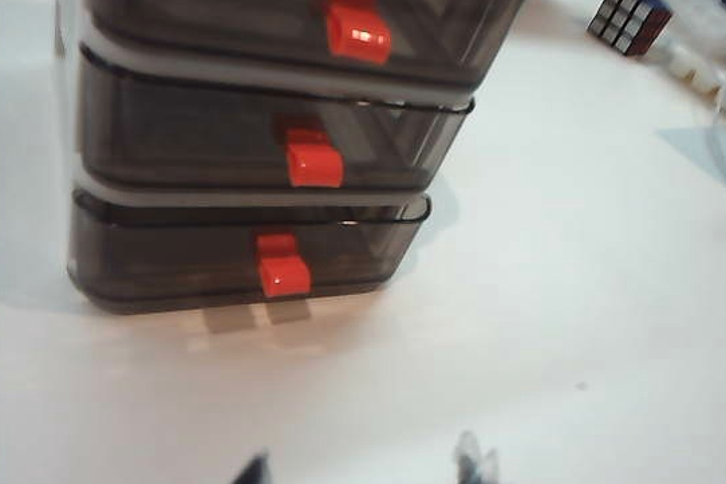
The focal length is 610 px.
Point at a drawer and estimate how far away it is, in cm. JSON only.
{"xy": [272, 97], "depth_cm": 19.3}
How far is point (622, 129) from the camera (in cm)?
53.8
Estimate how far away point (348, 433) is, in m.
0.224
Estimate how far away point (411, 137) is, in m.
0.232
